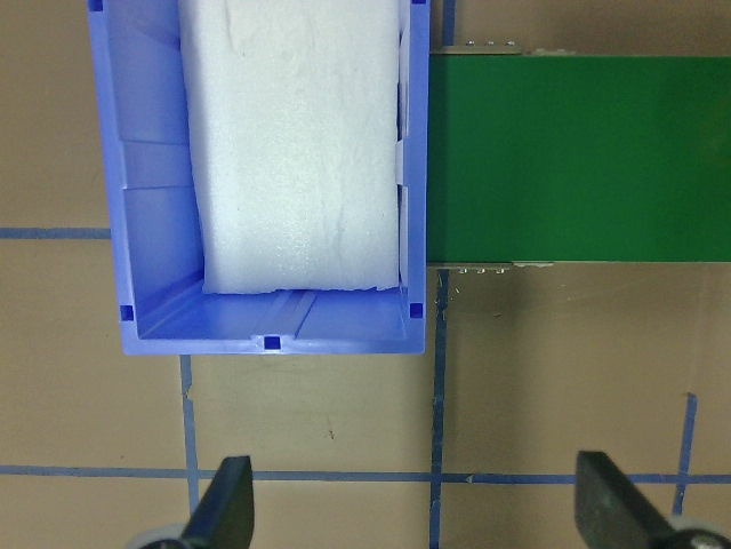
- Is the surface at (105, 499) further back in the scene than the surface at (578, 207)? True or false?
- true
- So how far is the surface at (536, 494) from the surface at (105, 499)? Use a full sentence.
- The direct distance between the surface at (536, 494) and the surface at (105, 499) works out to 425 mm.
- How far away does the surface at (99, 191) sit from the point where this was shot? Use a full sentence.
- The camera is separated from the surface at (99, 191) by 461 mm.
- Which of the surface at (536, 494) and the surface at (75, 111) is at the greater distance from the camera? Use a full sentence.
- Between the surface at (536, 494) and the surface at (75, 111), the greater distance from the camera belongs to the surface at (536, 494).
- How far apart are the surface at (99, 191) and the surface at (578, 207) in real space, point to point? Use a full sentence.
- A straight line from the surface at (99, 191) to the surface at (578, 207) would be 396 mm long.
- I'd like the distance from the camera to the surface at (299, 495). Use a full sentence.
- From the lens, the surface at (299, 495) is about 519 mm away.
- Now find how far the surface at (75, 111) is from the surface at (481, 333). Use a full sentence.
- Measured in 3D, the distance from the surface at (481, 333) to the surface at (75, 111) is 402 mm.
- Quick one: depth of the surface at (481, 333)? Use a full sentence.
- Looking through the camera, the surface at (481, 333) is about 484 mm away.
